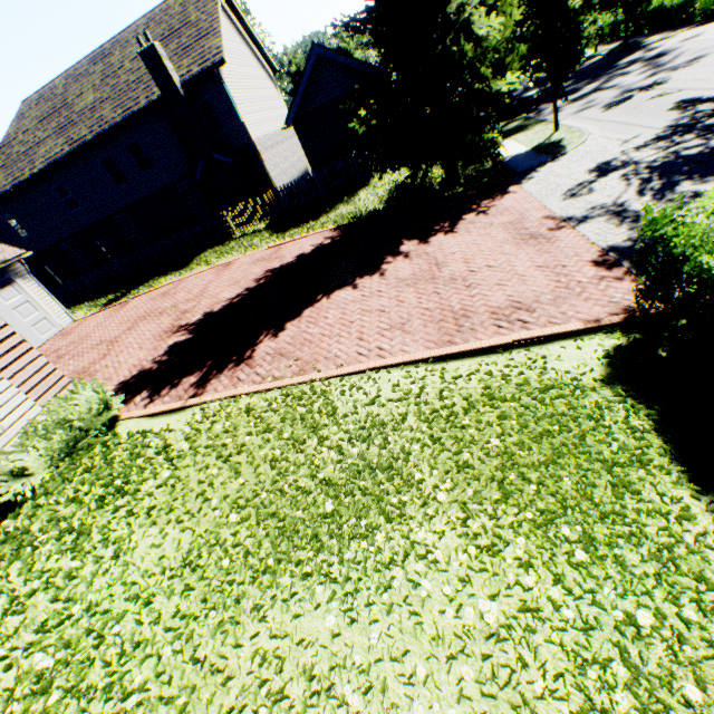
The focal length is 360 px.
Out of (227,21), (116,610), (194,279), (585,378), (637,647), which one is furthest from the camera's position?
(227,21)

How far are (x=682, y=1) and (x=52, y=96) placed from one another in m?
40.6

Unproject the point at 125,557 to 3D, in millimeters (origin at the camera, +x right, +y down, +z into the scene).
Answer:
(-2951, 2553, 4551)

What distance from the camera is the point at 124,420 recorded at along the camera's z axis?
7520 mm

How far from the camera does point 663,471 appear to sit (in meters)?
3.71

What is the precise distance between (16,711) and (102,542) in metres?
1.61

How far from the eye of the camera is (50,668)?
3.64m

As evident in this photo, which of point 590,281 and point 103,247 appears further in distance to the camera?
point 103,247

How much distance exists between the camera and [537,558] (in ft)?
11.2

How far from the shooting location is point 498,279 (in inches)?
309

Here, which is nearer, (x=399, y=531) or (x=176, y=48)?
(x=399, y=531)

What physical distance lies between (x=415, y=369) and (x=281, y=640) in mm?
4144

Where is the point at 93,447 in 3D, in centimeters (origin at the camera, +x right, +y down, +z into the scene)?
(-465, 160, 629)

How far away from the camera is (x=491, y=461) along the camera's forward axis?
4.30 m

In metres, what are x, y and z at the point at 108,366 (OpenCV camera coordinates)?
(-7.34, 0.28, 10.56)

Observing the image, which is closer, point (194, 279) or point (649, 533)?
point (649, 533)

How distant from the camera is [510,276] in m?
7.83

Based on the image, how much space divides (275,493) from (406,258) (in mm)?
7571

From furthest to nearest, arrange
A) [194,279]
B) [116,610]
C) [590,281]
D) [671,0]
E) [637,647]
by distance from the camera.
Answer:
1. [671,0]
2. [194,279]
3. [590,281]
4. [116,610]
5. [637,647]

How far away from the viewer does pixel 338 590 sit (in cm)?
365

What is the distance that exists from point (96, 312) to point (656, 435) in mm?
21383

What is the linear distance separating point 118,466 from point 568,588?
6.22 metres

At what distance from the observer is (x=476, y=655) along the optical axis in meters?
2.96
